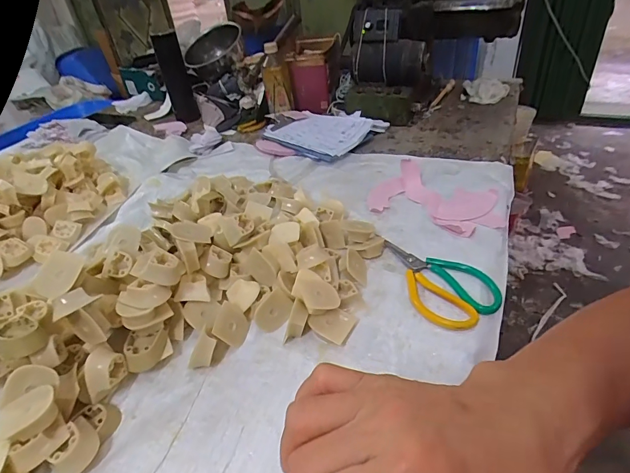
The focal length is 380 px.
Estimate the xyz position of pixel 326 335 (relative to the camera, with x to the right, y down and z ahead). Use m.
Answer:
(0.013, 0.111, 0.432)

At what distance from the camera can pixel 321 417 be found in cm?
17.5

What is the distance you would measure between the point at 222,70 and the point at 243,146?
0.310 m

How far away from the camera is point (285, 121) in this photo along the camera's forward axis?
34.34 inches

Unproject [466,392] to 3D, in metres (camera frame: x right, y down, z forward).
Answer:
(0.076, 0.078, 0.193)

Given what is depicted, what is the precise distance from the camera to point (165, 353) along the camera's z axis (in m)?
0.430

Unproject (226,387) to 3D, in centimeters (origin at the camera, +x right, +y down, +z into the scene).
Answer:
(-9.5, 16.1, 40.8)

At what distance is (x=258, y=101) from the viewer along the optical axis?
38.24 inches

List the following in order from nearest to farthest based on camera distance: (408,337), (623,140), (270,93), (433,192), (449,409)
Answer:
(449,409), (408,337), (433,192), (270,93), (623,140)

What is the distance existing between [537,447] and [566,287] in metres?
1.401

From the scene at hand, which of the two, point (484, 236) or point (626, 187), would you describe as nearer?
point (484, 236)

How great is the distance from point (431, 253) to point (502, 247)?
0.100m

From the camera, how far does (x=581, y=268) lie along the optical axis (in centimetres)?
139.7

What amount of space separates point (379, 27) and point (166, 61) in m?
0.526

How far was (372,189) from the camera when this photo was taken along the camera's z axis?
0.675 metres

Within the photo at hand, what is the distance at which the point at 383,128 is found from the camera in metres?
0.846

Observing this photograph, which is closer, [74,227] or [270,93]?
[74,227]

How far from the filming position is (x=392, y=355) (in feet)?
1.369

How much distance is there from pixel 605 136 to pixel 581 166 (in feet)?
1.238

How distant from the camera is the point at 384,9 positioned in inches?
28.86

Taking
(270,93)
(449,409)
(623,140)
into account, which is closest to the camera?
(449,409)

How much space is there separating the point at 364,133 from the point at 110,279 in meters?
0.567

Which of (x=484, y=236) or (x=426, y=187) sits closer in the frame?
(x=484, y=236)
